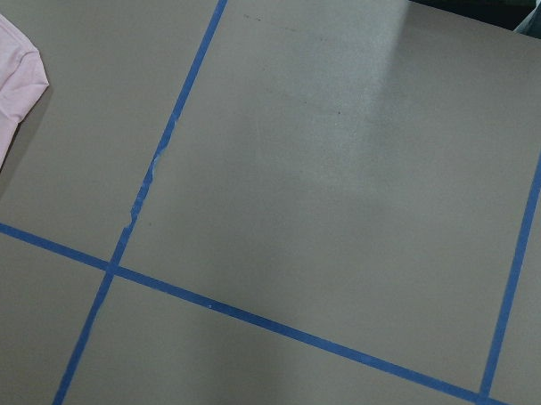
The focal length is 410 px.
Query: For this image, is the spot at pixel (333, 287) less than 30 centimetres away from the camera? Return a boolean.
Result: False
Query: Say how far the spot at pixel (348, 193) is from the spot at pixel (183, 369). Spell it out.
Result: Twenty-five centimetres.
Query: How far is the spot at pixel (385, 278) from where the picture was taken? Spell it out.
Result: Forty-three centimetres.
Query: For this image, determine the depth of the spot at pixel (348, 193). Spell it out.
Result: Forty-five centimetres.
Query: For this image, determine the depth of the spot at pixel (277, 247). Spell it out.
Result: Forty-four centimetres.
Query: Does the spot at pixel (428, 136) lie beyond 34 centimetres of the camera? Return a boolean.
Result: True
Query: What distance separates the spot at pixel (398, 140) from the camera? Spell it out.
Result: Forty-six centimetres.
